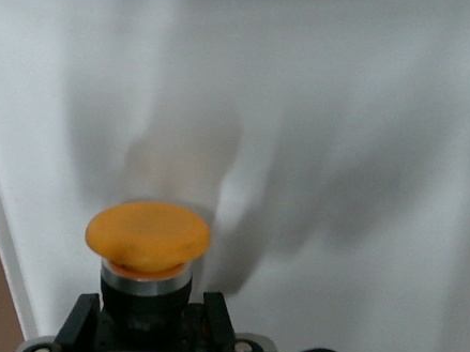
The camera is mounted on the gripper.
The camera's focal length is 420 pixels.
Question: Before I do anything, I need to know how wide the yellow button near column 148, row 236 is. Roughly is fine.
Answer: 4 centimetres

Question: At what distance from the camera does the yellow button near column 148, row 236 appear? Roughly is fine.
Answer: 13 centimetres

